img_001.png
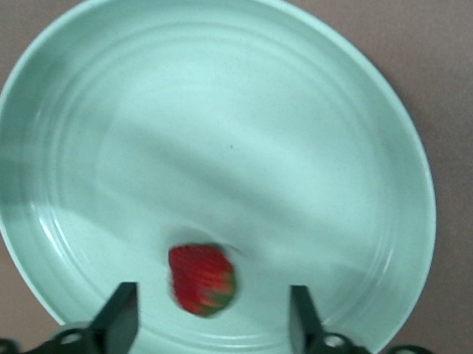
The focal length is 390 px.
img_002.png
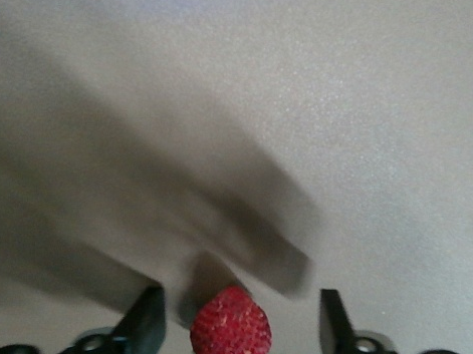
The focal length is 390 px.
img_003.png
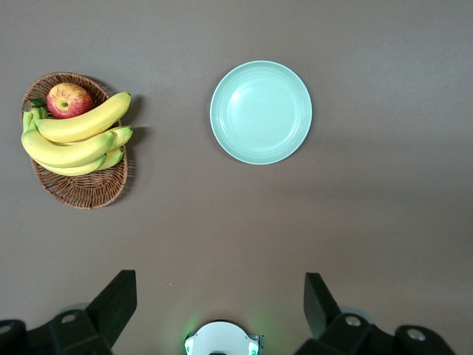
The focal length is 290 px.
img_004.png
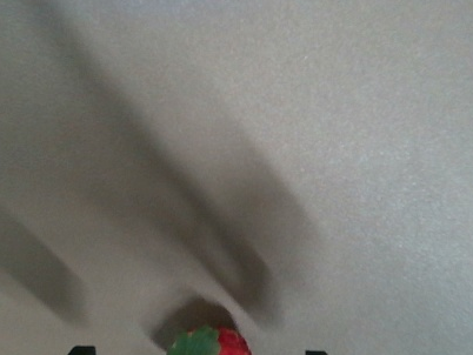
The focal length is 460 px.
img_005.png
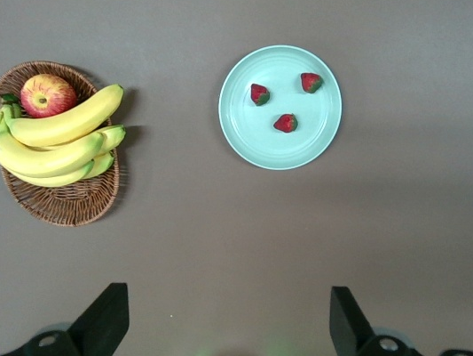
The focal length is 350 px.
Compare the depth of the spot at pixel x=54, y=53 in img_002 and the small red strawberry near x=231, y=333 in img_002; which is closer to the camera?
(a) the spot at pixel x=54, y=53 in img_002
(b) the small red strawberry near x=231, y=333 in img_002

(a)

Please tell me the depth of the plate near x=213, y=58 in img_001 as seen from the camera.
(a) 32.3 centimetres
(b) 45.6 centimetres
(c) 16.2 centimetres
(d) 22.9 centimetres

(c)

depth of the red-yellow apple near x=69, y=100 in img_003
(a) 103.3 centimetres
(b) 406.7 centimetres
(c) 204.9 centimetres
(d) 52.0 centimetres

(d)

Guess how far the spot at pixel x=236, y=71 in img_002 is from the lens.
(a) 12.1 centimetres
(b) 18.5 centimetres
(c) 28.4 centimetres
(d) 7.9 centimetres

(a)

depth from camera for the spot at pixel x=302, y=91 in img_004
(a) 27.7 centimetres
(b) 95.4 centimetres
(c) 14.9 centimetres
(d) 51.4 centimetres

(c)

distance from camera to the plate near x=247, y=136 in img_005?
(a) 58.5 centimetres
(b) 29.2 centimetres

(a)

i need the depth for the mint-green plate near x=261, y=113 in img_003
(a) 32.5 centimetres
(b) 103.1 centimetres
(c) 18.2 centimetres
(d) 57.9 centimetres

(d)

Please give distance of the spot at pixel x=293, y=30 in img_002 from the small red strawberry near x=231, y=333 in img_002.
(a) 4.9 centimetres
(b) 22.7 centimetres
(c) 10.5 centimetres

(c)

